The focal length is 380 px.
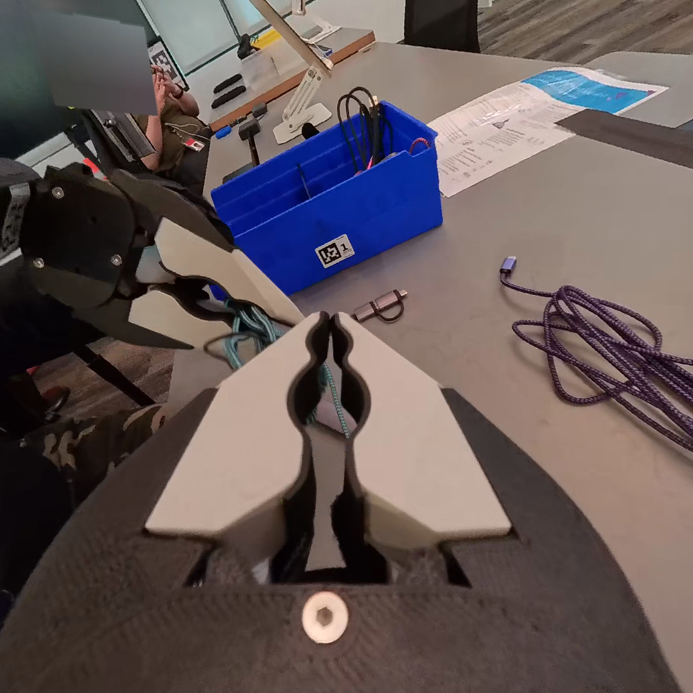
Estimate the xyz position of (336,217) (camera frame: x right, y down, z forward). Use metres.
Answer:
(-0.011, -0.141, 0.421)

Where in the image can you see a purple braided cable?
(645,370)

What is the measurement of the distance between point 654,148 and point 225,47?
16.359 ft

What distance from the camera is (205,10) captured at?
12.695 feet

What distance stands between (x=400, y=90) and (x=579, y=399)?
951 mm

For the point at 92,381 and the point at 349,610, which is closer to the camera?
the point at 349,610

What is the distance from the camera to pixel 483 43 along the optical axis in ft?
11.03

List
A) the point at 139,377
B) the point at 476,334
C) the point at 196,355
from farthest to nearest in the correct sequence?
the point at 139,377 > the point at 196,355 > the point at 476,334

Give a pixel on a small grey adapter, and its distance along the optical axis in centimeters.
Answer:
(381,309), 39.5 centimeters

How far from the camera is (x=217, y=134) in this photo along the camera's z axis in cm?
149.0

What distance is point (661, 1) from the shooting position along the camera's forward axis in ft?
8.06

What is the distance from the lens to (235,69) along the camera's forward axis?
408.0 cm

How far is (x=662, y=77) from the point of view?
0.50 m

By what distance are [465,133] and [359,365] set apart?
63.0 cm

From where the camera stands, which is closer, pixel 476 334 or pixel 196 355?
pixel 476 334

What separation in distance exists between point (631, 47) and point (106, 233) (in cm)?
305.3

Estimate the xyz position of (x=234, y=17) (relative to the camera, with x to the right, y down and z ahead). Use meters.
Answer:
(-1.160, -3.386, 3.961)

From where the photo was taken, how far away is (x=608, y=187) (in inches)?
15.68

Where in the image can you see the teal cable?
[255, 328]

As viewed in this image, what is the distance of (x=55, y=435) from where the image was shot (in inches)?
17.70
